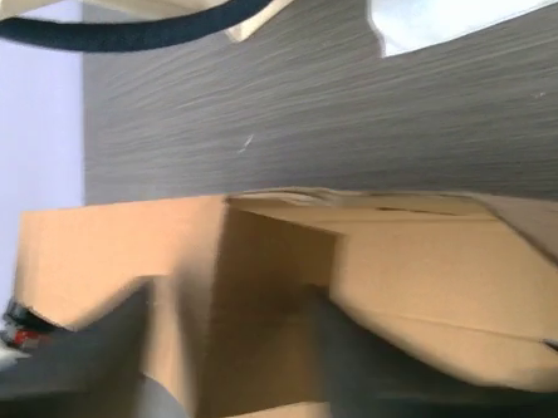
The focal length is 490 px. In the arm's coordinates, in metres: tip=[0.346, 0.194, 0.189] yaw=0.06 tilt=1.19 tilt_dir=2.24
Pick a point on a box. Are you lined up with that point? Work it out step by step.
Box: at (466, 278)
Spot straight below the gripper: (501, 267)
Gap right in the picture ~ -0.019 m
Gap up in the picture ~ -0.007 m
Picture right, in the arm's axes = (cos(yaw), sin(yaw)) = (cos(0.06), sin(0.06)) = (0.998, 0.060)
Picture up, in the arm's axes = (-sin(yaw), cos(yaw)) = (-0.060, 0.998)
Move = gap right * picture right + gap up * picture up = -0.019 * (0.998, 0.060) + (-0.007) * (-0.060, 0.998) = (-0.019, -0.008) m
New position = tip + move = (0.346, 0.194) + (-0.019, -0.008) = (0.327, 0.186) m
Distance to move = sqrt((-0.019)**2 + (-0.008)**2) = 0.021 m
Lined up (within 0.02 m)? 0.021 >= 0.02, so no
